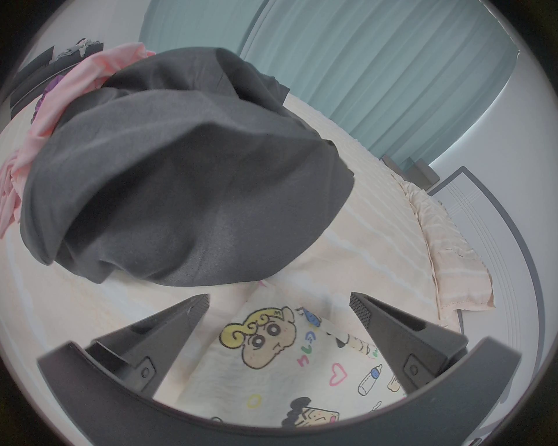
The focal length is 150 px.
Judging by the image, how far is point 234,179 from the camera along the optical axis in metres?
0.056

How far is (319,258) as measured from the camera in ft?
0.495

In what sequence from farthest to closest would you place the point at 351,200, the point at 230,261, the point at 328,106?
1. the point at 328,106
2. the point at 351,200
3. the point at 230,261

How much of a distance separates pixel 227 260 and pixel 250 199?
3.8 cm

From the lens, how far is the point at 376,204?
1.046ft

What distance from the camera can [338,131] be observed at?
629 mm

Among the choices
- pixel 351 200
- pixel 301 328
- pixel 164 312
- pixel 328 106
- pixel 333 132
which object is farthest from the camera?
pixel 328 106

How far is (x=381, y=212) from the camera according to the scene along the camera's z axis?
310 millimetres

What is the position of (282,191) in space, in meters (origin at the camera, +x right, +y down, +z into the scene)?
(0.002, -0.015, 0.070)

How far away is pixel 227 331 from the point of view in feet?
0.256

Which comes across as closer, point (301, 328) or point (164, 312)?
point (164, 312)

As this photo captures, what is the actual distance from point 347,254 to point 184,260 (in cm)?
17.1

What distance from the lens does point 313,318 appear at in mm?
112

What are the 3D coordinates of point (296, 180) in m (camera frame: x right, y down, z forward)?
(0.009, -0.020, 0.069)

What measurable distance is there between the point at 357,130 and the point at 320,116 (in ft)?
1.846

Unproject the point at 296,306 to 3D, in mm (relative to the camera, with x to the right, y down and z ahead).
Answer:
(15, 68, 111)

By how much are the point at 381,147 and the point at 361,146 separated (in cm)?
52.0

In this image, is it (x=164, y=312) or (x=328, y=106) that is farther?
(x=328, y=106)

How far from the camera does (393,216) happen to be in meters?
0.349

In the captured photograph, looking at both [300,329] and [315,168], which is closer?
[315,168]

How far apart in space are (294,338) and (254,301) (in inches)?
1.69

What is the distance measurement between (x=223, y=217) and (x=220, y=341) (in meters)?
0.076

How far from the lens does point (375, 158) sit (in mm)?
751
